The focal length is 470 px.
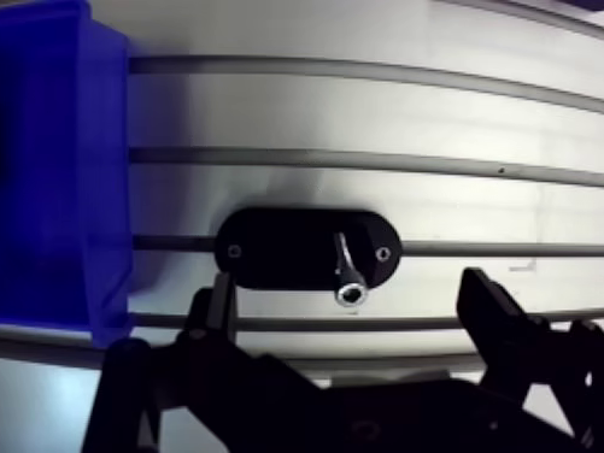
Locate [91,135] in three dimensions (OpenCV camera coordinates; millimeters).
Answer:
(-87, -38, 176)

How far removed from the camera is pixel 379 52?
0.774 ft

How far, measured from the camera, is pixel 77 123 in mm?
160

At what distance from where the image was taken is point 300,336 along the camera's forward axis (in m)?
0.278

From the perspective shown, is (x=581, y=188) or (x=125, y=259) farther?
(x=581, y=188)

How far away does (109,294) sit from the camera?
20.5 cm

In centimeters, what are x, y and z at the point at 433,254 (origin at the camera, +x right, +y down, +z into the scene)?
(8.0, 1.7, 27.4)

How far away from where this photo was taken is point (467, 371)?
287mm

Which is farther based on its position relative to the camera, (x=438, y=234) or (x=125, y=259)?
(x=438, y=234)

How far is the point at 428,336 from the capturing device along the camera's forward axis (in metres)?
0.287

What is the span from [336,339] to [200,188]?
123 mm

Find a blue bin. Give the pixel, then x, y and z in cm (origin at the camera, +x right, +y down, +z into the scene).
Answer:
(110, 181), at (-9.1, -2.2, 20.8)

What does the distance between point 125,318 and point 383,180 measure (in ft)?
0.530

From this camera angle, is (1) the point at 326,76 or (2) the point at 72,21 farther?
(1) the point at 326,76

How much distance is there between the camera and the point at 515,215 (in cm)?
26.8

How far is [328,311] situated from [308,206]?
0.215 ft

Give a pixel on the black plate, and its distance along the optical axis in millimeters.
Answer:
(267,247), 248 millimeters

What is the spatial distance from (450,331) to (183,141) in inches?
7.99

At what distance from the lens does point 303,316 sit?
0.898ft
